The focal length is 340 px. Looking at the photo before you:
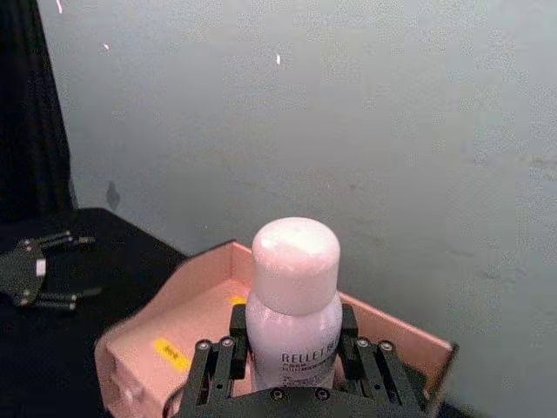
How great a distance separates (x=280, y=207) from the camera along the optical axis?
500 millimetres

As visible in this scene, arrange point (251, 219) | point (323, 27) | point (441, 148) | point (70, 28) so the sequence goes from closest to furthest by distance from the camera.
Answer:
point (441, 148) < point (323, 27) < point (251, 219) < point (70, 28)

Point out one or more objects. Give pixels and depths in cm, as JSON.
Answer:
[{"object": "bottle", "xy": [295, 292], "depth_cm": 12.1}, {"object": "box", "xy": [166, 339], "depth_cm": 34.9}]

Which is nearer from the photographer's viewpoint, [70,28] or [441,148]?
[441,148]

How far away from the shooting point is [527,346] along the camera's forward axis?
34.3 cm

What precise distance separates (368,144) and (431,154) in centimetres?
7.0

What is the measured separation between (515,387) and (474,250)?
0.155 metres

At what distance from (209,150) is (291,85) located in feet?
0.631

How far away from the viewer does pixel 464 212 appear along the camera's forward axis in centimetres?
34.8

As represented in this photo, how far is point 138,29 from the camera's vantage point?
0.595m

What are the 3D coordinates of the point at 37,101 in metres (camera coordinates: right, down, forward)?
(-0.583, -0.264, 0.831)

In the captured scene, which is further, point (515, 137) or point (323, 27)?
point (323, 27)

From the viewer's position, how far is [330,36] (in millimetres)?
387

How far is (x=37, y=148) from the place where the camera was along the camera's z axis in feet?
2.804

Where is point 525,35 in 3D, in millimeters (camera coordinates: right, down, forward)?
(208, -146, 284)

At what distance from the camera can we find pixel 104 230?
0.747 metres

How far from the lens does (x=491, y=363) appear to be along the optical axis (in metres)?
0.369

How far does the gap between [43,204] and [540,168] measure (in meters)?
1.037
